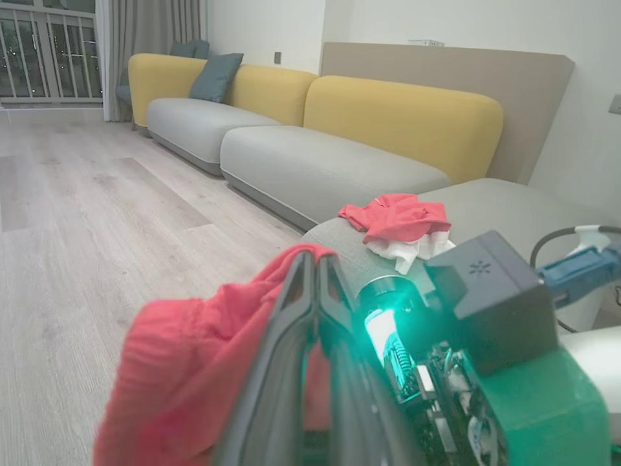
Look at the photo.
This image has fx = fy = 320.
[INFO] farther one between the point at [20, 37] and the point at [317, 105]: the point at [20, 37]
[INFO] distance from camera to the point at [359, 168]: 1.2 m
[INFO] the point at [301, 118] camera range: 2.2 m
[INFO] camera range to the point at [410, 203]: 0.6 m
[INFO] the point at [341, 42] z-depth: 2.4 m
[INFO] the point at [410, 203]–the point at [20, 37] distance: 4.2 m
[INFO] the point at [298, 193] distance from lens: 1.4 m
